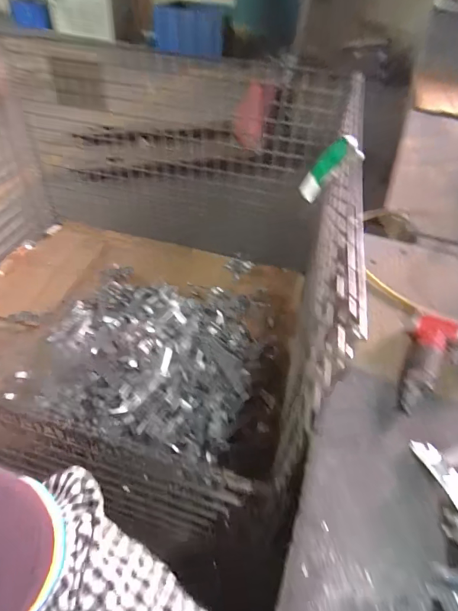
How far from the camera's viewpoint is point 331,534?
16.62 inches

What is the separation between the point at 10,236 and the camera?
1.439m

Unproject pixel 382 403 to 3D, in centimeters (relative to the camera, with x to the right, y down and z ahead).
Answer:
(20.9, 13.4, 53.6)

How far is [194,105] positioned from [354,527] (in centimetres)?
127.6

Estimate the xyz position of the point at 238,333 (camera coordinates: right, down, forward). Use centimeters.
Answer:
(2.8, 8.9, 123.8)

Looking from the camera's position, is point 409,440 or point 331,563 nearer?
point 331,563

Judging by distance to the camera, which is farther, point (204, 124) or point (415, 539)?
point (204, 124)

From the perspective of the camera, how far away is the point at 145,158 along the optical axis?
1493mm

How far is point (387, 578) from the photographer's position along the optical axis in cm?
39.7

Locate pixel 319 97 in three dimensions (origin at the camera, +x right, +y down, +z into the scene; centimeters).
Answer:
(24.9, -57.9, 106.4)

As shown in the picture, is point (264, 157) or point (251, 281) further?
point (251, 281)

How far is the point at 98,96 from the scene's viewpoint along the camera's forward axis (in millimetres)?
1255

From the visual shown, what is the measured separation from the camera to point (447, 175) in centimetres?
101.5

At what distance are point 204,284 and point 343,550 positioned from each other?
1.141 meters

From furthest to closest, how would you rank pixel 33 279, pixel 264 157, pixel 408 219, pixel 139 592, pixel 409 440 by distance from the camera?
pixel 33 279 > pixel 264 157 > pixel 408 219 > pixel 409 440 > pixel 139 592

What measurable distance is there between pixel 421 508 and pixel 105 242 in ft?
4.819

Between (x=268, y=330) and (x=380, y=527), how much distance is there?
93.3 cm

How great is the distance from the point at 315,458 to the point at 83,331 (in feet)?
3.154

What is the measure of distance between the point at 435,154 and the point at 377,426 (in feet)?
2.999

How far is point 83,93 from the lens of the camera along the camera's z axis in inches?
49.53

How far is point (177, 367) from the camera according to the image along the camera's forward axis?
973 mm

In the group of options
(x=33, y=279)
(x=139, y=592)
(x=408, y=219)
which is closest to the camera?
(x=139, y=592)

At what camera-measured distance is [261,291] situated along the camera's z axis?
149.0cm
